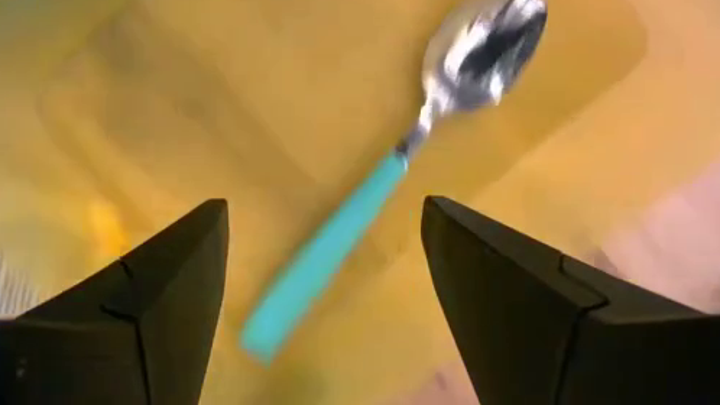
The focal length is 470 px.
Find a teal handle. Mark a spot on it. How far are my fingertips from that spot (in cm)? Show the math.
Where the fingertips would meet: at (337, 224), depth ~ 10.9 cm
Teal handle: at (333, 245), depth ~ 20.9 cm
Ahead = object depth - fingertip depth = 20.9 - 10.9 = 10.0 cm
Right of the fingertips ~ 0.8 cm
Down from the fingertips ~ 2.6 cm
Straight-line distance = sqrt(ahead**2 + right**2 + down**2) = sqrt(10.0**2 + 0.8**2 + 2.6**2) = 10.4 cm
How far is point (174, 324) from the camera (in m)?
0.07
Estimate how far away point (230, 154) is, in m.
0.22
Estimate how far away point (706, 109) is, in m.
0.21
